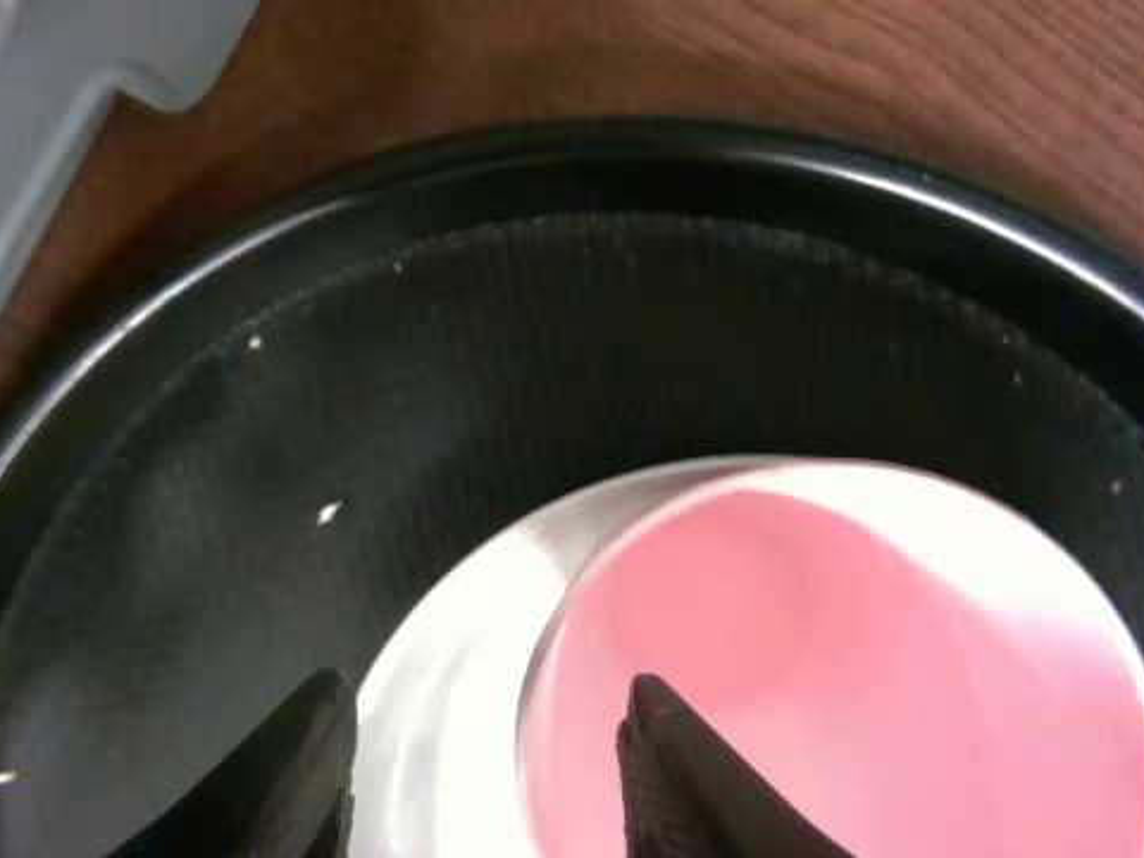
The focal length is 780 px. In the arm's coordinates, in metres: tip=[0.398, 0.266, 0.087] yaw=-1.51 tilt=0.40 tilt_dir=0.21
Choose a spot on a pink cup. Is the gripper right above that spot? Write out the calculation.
Pink cup: pixel (887, 639)
Going straight down, the gripper lands at: (503, 575)
Error right in the picture ~ 0.087 m
Error up in the picture ~ -0.015 m
Picture right, in the arm's axes = (cos(yaw), sin(yaw)) = (cos(-1.51), sin(-1.51)) = (0.061, -0.998)
Picture up, in the arm's axes = (-sin(yaw), cos(yaw)) = (0.998, 0.061)
Move = error right * picture right + error up * picture up = 0.087 * (0.061, -0.998) + (-0.015) * (0.998, 0.061) = (-0.010, -0.088) m
New position = tip + move = (0.398, 0.266) + (-0.010, -0.088) = (0.388, 0.178) m
Distance to move = sqrt((-0.010)**2 + (-0.088)**2) = 0.089 m
Lined up (within 0.02 m)? 0.089 >= 0.02, so no
